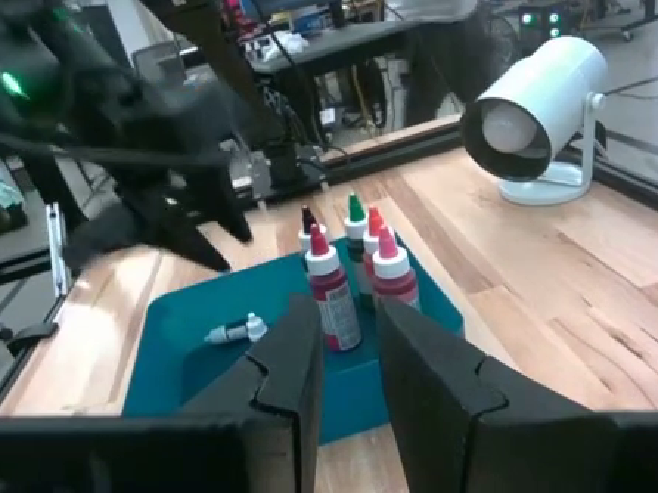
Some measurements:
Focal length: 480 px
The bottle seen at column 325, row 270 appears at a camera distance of 39.8 cm.
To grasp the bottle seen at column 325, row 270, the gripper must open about 3.0 cm.
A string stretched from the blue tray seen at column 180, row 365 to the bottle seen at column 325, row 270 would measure 19.1 cm.
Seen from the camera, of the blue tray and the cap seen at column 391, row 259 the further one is the blue tray.
